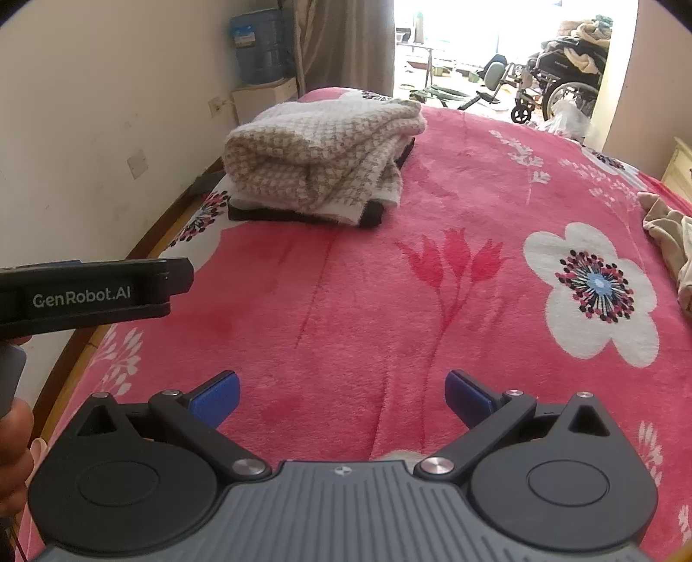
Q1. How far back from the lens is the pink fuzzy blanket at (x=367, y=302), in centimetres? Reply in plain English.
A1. The estimated depth of the pink fuzzy blanket at (x=367, y=302) from the camera is 31.6 centimetres.

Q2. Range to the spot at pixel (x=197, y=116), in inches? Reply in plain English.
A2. Relative to the camera, the spot at pixel (x=197, y=116) sits at a depth of 43.4 inches.

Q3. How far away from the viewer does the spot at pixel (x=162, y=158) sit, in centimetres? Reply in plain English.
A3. From the viewpoint of this photo, the spot at pixel (x=162, y=158) is 101.2 centimetres away.

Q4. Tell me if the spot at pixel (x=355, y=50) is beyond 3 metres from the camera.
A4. no

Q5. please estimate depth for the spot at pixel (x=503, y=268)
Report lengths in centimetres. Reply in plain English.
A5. The estimated depth of the spot at pixel (x=503, y=268) from the camera is 34.2 centimetres.

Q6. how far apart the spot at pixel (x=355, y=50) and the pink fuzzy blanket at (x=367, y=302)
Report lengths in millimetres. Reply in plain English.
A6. The real-world distance between the spot at pixel (x=355, y=50) and the pink fuzzy blanket at (x=367, y=302) is approximately 1459 millimetres.

